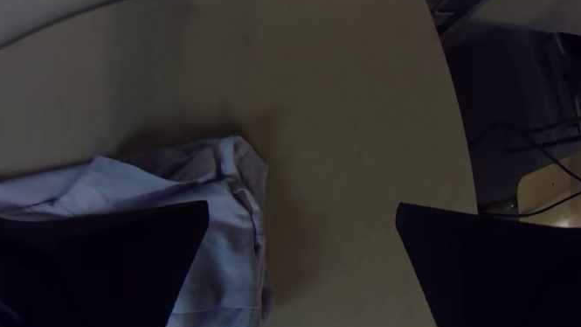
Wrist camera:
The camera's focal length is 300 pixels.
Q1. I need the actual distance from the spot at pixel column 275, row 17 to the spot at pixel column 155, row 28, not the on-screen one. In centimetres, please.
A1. 14.4

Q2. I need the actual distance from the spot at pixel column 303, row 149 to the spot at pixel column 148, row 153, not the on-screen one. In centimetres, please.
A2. 16.5

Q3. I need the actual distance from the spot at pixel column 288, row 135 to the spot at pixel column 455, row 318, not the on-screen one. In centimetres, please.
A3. 25.6

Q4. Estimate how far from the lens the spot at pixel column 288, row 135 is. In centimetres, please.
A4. 30.8

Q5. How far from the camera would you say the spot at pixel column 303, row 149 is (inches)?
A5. 12.1

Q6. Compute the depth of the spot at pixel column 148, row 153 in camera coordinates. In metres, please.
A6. 0.293

